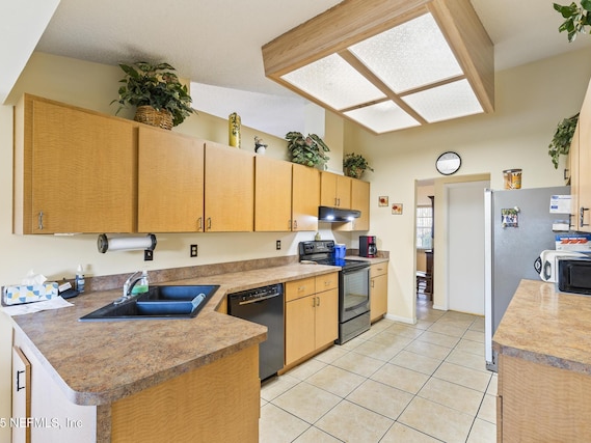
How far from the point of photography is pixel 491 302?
2807 mm

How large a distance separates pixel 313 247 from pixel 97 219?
8.33ft

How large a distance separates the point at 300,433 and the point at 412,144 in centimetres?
374

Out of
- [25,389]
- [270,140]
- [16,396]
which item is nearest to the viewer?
[25,389]

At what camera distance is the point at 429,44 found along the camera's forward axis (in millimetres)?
1876

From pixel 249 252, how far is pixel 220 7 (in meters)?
2.17

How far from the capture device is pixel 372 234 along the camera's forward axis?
4.57m

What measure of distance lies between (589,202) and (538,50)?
251 centimetres

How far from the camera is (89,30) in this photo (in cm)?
185

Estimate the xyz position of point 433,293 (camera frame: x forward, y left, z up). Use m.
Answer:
(4.88, -2.33, -1.21)

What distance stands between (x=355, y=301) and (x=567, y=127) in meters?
2.69

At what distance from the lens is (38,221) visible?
168cm

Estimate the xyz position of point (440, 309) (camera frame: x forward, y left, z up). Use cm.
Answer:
(480, -241, -146)

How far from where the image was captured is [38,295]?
1.79m

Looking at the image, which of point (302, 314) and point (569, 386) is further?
point (302, 314)

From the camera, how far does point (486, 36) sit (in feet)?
8.18

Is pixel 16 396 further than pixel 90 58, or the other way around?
pixel 90 58

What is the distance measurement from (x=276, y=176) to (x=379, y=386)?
2190 mm

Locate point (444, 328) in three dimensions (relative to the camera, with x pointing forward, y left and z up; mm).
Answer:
(3959, -2033, -1460)

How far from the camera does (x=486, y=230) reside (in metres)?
2.86

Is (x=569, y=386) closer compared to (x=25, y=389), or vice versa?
(x=569, y=386)

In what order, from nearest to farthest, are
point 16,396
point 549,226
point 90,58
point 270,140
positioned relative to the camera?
point 16,396 < point 90,58 < point 549,226 < point 270,140

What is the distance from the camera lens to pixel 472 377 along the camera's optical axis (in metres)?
2.69
